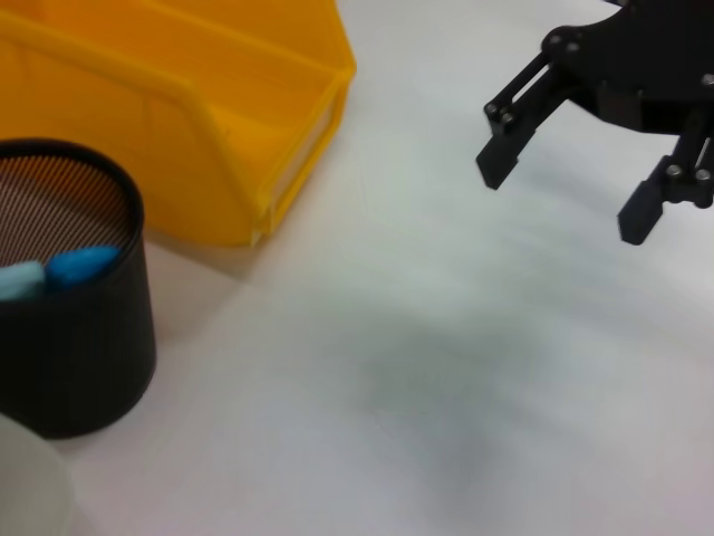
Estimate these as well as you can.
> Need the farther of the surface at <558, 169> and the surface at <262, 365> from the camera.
Between the surface at <558, 169> and the surface at <262, 365>, the one lying at greater depth is the surface at <558, 169>.
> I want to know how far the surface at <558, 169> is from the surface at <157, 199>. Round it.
The actual distance between the surface at <558, 169> and the surface at <157, 199> is close to 27 centimetres.
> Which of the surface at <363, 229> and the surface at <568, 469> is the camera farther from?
Measured from the camera, the farther of the surface at <363, 229> and the surface at <568, 469> is the surface at <363, 229>.
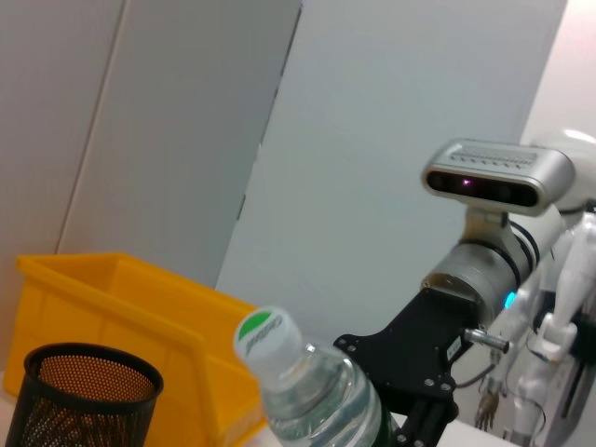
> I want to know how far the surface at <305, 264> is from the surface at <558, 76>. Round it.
The actual distance between the surface at <305, 264> and the surface at <558, 76> is close to 192 centimetres.
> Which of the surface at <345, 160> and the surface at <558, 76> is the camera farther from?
Measured from the camera, the farther of the surface at <345, 160> and the surface at <558, 76> is the surface at <558, 76>.
